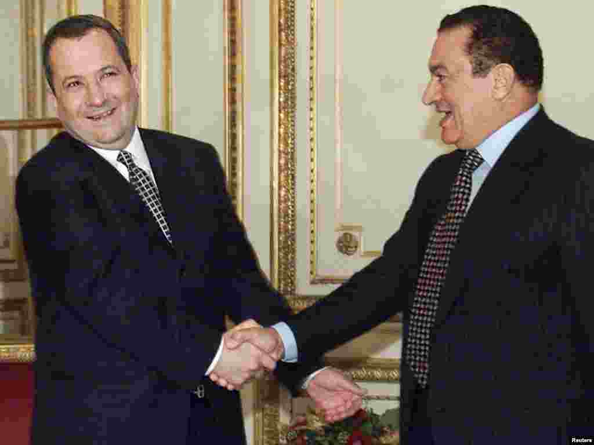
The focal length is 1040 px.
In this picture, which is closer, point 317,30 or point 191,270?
point 191,270

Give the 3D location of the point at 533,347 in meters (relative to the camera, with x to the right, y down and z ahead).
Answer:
(0.57, 0.30, 2.49)

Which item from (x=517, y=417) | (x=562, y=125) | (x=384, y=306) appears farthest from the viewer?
(x=562, y=125)

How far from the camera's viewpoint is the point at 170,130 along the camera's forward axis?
4.91 m

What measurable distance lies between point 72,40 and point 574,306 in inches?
59.8

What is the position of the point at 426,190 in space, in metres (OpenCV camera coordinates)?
(0.37, -0.09, 2.99)

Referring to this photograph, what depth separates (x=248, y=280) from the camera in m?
3.19

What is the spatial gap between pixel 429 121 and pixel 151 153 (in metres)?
1.94

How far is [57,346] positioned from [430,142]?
7.78ft

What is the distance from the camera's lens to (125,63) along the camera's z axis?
3.01m

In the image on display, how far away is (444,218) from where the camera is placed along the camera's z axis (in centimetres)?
282

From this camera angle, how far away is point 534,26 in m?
4.48

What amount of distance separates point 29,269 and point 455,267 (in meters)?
1.17

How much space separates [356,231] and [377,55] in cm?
80

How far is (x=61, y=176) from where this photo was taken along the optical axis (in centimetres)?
284

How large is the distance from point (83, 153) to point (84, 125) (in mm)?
78

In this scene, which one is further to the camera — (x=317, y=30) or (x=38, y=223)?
(x=317, y=30)

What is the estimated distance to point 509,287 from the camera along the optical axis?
254cm

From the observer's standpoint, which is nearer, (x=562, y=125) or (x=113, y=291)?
(x=113, y=291)

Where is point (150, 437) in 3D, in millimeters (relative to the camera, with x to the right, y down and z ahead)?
(-385, 567, 2740)

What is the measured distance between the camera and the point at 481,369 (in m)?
2.55

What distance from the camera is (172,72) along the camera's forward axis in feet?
16.1

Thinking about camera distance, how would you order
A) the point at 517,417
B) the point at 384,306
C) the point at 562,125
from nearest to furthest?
1. the point at 517,417
2. the point at 384,306
3. the point at 562,125
